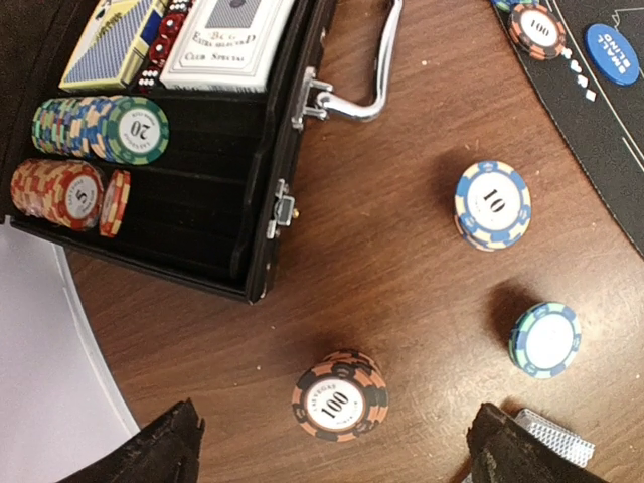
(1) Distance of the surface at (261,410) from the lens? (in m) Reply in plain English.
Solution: Along the camera's viewing axis, the surface at (261,410) is 0.183 m out.
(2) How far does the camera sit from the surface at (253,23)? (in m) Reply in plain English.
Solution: From the lens, the surface at (253,23) is about 0.152 m away.
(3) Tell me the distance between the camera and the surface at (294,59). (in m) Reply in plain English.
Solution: The camera sees the surface at (294,59) at a depth of 0.144 m.
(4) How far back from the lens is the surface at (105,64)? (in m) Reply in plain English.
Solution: Looking through the camera, the surface at (105,64) is about 0.162 m away.
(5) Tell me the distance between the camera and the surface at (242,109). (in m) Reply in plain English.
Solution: The surface at (242,109) lies at roughly 0.170 m from the camera.
